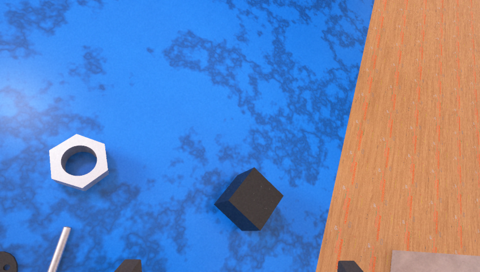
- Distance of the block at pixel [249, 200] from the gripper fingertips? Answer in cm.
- approx 10.5 cm
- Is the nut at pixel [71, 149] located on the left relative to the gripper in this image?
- yes
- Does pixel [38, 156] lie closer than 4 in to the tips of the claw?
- no
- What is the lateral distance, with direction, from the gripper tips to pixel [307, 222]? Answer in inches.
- It's 2.9 in to the right.
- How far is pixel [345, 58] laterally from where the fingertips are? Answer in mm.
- Probably 162 mm to the right.
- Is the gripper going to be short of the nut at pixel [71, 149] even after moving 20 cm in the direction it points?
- no
